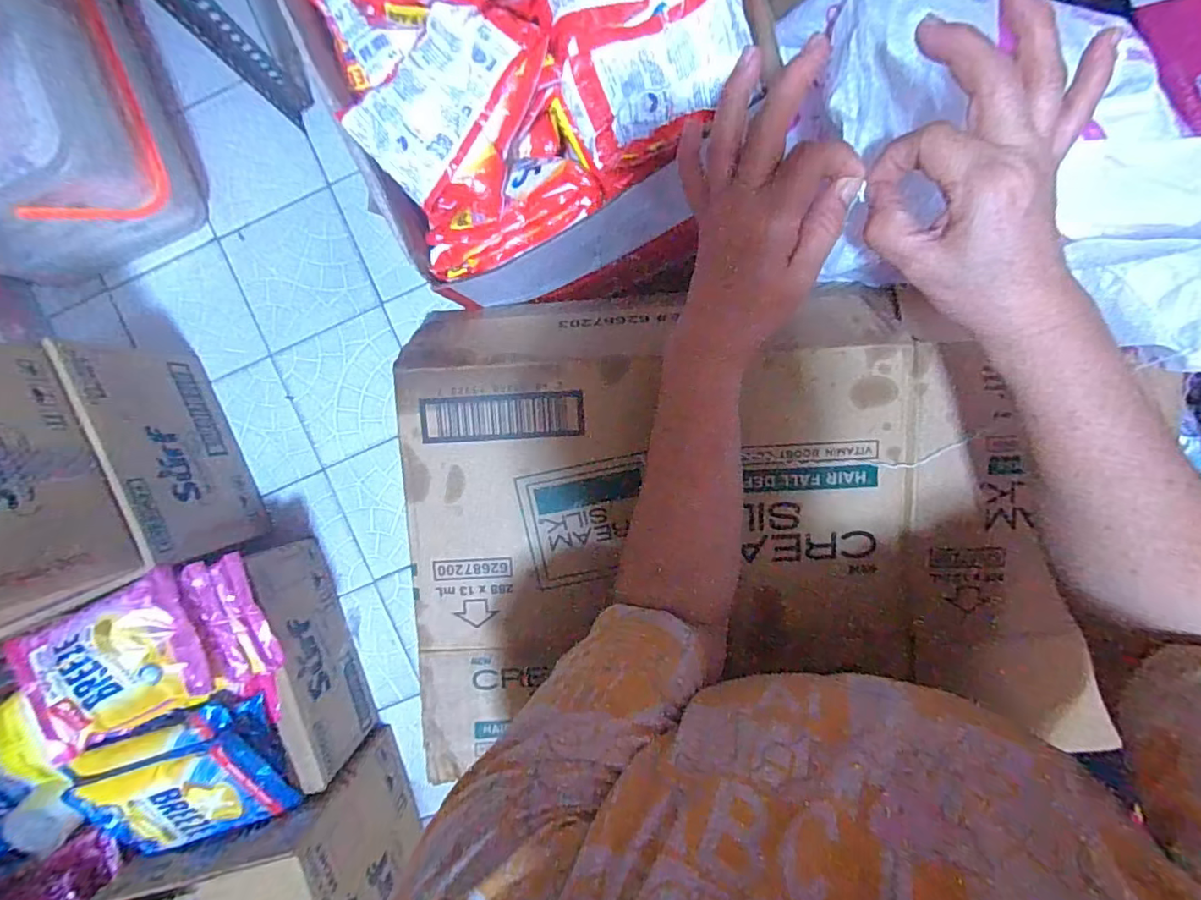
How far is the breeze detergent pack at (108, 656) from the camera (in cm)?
65.7
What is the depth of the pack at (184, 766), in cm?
70.8
